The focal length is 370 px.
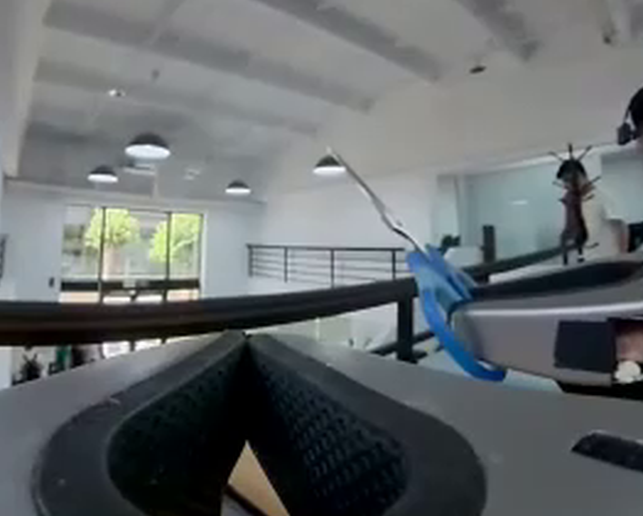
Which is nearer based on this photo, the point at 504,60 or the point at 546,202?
the point at 504,60

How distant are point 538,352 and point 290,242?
272.77 inches

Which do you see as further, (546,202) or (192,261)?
(192,261)

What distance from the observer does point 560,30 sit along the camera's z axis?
3.99 meters

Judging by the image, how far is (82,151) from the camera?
5.29 meters

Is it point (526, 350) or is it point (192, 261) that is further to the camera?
point (192, 261)

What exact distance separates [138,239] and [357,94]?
461.1cm

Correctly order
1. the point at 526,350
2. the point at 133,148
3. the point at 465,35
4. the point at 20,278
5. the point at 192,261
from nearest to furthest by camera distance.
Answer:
the point at 526,350
the point at 133,148
the point at 465,35
the point at 20,278
the point at 192,261

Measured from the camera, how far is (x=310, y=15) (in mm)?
3506

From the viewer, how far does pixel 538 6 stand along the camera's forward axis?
3461 millimetres

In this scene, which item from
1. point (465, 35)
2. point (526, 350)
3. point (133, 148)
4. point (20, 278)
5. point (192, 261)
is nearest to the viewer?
point (526, 350)

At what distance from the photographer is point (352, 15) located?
3.77 metres

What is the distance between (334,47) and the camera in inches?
173.41

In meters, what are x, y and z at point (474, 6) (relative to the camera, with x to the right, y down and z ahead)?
(1.766, -2.512, 3.319)

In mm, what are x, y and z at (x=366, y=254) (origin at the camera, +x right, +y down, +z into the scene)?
(779, -55, 6581)

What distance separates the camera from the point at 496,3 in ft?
11.32

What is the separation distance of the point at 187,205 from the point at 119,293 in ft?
6.57

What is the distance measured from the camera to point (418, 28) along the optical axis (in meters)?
4.09

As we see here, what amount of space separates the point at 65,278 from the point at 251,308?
6.08 meters

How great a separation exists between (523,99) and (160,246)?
6.31 m

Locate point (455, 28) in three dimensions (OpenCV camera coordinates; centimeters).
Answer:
(183.5, -276.5, 411.6)

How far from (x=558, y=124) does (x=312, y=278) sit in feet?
14.90

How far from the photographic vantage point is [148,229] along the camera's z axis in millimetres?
6121
